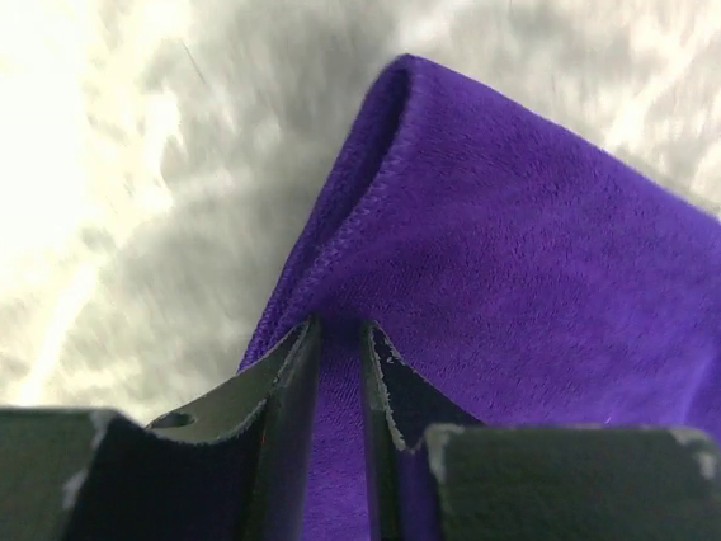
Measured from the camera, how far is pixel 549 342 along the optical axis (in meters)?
0.180

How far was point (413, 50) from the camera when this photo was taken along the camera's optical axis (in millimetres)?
125

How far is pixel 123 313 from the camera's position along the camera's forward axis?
0.133m

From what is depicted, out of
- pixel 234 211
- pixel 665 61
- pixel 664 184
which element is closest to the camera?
pixel 234 211

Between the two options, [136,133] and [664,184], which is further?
[664,184]

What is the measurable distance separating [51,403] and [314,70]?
0.116 m

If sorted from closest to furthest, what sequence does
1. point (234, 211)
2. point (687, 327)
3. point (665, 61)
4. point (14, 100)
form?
1. point (14, 100)
2. point (234, 211)
3. point (665, 61)
4. point (687, 327)

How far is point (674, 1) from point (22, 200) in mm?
181

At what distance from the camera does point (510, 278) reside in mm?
161

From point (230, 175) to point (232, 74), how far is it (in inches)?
0.96

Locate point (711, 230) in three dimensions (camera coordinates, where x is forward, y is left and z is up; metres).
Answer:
(0.180, -0.128, 0.015)

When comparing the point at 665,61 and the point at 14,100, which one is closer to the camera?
the point at 14,100

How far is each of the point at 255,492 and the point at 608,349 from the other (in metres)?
0.165

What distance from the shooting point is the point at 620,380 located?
203mm

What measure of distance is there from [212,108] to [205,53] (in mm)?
12

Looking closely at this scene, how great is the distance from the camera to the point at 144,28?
0.345ft

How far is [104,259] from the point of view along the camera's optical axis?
0.125 metres

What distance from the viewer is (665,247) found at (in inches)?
6.96

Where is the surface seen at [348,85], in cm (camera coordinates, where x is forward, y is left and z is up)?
(12.4, 0.3, 4.6)

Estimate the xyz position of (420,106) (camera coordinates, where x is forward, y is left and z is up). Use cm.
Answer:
(12.6, -1.5, 4.2)

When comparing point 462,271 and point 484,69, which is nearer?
point 484,69

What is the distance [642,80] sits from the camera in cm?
15.1

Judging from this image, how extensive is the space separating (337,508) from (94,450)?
0.532 feet
